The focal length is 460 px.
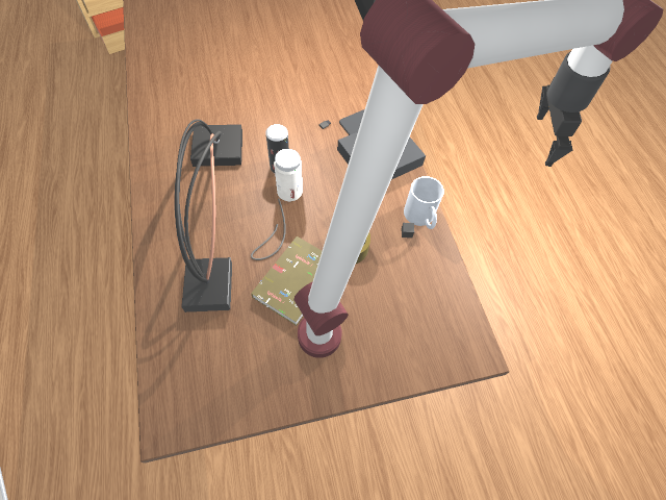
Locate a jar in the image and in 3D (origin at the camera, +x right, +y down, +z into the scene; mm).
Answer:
(288, 174), at (-102, -174, 1071)

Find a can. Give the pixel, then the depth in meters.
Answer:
[276,142], 1.101 meters

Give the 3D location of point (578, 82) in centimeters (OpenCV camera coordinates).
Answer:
(34.2, -23.3, 64.9)

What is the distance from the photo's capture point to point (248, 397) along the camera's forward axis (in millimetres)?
937

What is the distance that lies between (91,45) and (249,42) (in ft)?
4.575

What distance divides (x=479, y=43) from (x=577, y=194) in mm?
1857

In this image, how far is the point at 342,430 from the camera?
5.004 feet

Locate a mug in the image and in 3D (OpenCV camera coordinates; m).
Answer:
(419,208), at (0.204, -0.097, 1.093)

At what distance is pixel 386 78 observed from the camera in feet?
1.421

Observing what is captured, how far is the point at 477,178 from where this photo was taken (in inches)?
80.94

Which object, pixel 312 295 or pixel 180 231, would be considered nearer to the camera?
pixel 312 295

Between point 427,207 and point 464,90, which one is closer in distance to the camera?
point 427,207

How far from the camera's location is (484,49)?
44.1 cm

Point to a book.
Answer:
(288, 279)

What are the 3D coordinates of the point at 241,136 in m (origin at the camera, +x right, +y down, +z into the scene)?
(-0.246, -0.305, 1.253)

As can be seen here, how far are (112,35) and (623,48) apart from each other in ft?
7.686

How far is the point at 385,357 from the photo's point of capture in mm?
988

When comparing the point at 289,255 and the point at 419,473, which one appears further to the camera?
the point at 419,473

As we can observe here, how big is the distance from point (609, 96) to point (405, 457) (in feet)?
6.690

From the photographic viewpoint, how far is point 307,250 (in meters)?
1.078

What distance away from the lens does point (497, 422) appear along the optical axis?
5.110 ft
